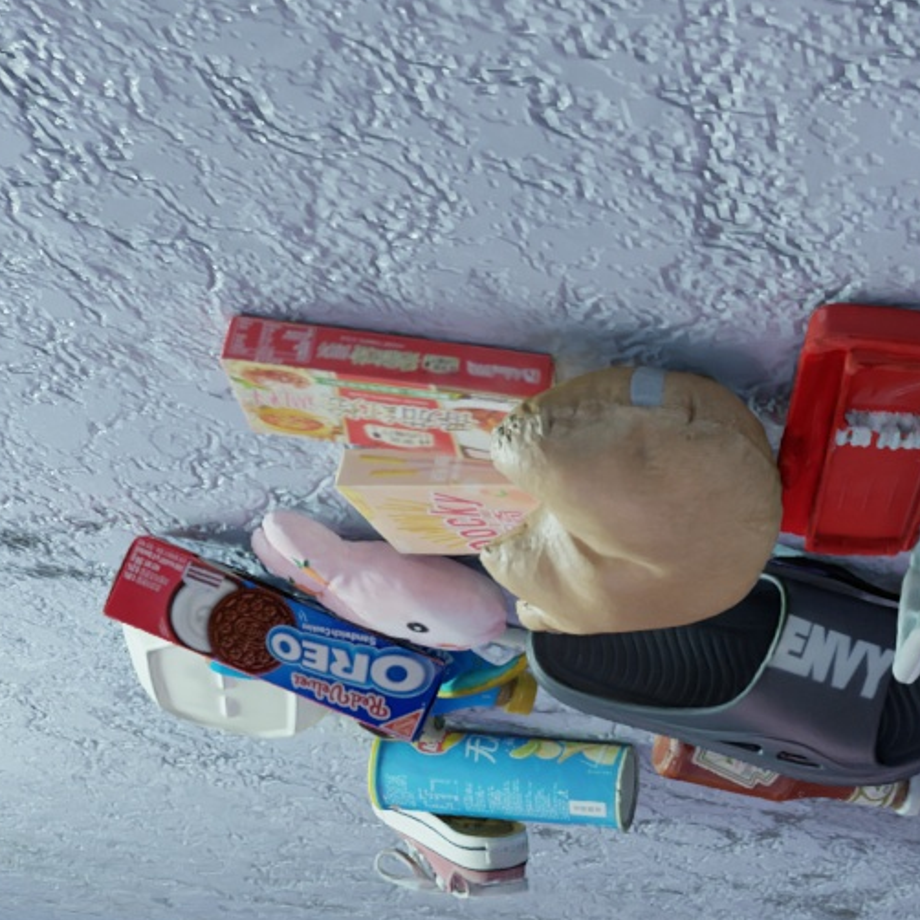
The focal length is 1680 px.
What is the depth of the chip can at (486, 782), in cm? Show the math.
Edge pixels: (369, 765), (637, 788)
True size parallel to the image plane ≈ 21.8 cm
Size in pixels = √((637 − 369)² + (788 − 765)²) = 269 px
Distance = focal length × true size ÷ size in pixels = 1680 × 21.8 ÷ 269 = 136.1 cm
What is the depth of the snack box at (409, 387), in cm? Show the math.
Edge pixels: (223, 341), (554, 383)
True size parallel to the image plane ≈ 15.9 cm
Size in pixels = √((554 − 223)² + (383 − 341)²) = 334 px
Distance = focal length × true size ÷ size in pixels = 1680 × 15.9 ÷ 334 = 80.0 cm
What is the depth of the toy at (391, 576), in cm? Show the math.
Edge pixels: (252, 546), (507, 624)
True size parallel to the image plane ≈ 16.0 cm
Size in pixels = √((507 − 252)² + (624 − 546)²) = 267 px
Distance = focal length × true size ÷ size in pixels = 1680 × 16.0 ÷ 267 = 100.7 cm
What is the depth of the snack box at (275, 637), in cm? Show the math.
Edge pixels: (117, 572), (433, 704)
True size parallel to the image plane ≈ 21.3 cm
Size in pixels = √((433 − 117)² + (704 − 572)²) = 342 px
Distance = focal length × true size ÷ size in pixels = 1680 × 21.3 ÷ 342 = 104.6 cm
